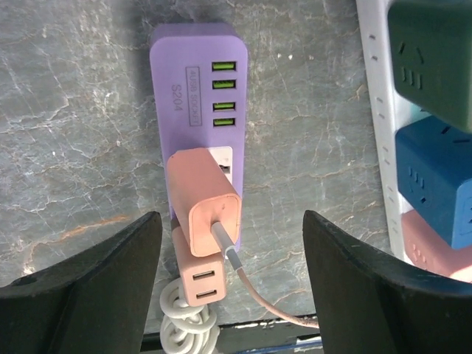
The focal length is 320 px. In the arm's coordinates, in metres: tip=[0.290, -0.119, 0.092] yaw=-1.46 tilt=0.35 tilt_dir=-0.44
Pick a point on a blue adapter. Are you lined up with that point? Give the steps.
Blue adapter: pixel (470, 176)
Where the gripper would land: (228, 207)
Gap right in the image ≈ 0.123 m
Gap up in the image ≈ 0.008 m
Image right, in the arm's axes = (cos(yaw), sin(yaw)) = (cos(-1.46), sin(-1.46)) = (0.111, -0.994)
Image up, in the arm's axes = (-sin(yaw), cos(yaw)) = (0.994, 0.111)
Move = gap right * image right + gap up * image up = 0.123 * (0.111, -0.994) + 0.008 * (0.994, 0.111) = (0.022, -0.121) m
Target = tip + move = (0.290, -0.119) + (0.022, -0.121) = (0.312, -0.240) m
Length of the move = sqrt(0.022^2 + (-0.121)^2) = 0.123 m
Lined up (within 0.02 m)? 0.123 >= 0.02, so no
